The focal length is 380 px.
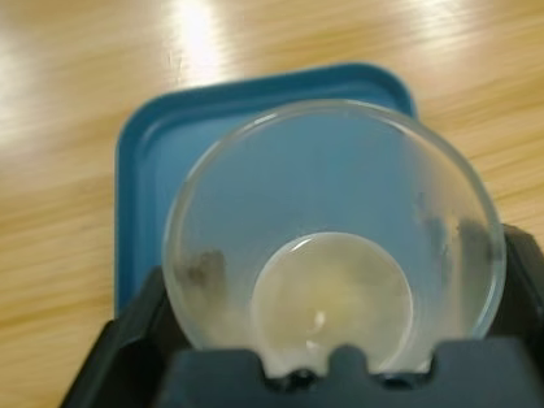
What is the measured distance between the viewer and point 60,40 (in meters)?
0.308

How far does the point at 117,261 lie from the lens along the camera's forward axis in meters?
0.216

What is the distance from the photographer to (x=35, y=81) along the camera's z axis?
0.298 meters

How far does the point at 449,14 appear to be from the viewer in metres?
0.247

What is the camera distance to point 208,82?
266 mm

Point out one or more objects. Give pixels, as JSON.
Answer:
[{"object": "glass", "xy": [333, 235]}]

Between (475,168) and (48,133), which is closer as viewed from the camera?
(475,168)

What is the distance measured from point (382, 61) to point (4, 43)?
264 mm

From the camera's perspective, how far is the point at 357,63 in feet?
0.759

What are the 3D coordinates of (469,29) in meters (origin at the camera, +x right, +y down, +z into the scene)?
(0.121, -0.107, 0.240)

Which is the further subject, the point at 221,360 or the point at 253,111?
the point at 253,111

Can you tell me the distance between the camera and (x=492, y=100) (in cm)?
21.8

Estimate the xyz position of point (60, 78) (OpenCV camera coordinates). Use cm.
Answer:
(-13.6, -7.9, 29.4)

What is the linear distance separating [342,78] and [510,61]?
10.1 cm

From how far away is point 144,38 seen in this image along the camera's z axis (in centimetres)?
29.2

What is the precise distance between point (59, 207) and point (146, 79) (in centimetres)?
9.6

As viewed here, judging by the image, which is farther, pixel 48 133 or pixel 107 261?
pixel 48 133

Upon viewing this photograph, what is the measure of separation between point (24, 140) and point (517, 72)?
1.003 ft
